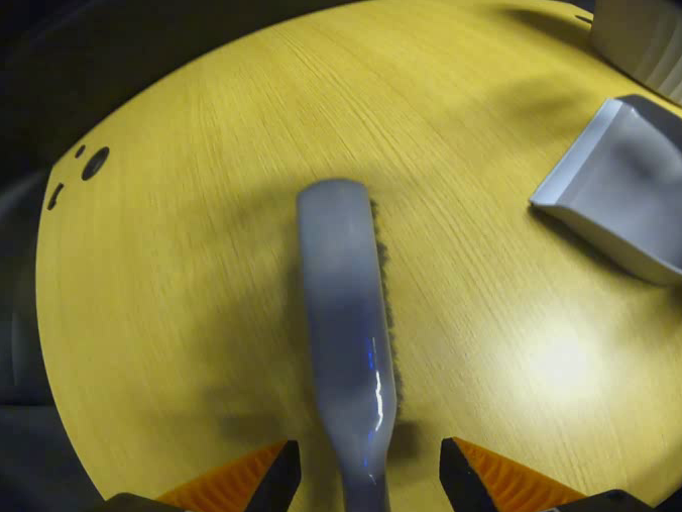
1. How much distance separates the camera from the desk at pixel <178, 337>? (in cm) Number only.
18.6
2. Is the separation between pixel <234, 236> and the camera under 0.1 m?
Nope
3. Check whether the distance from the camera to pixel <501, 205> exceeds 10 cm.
Yep
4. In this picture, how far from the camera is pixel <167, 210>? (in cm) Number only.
21.0
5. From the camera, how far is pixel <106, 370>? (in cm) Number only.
19.2
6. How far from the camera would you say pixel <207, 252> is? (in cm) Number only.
19.4
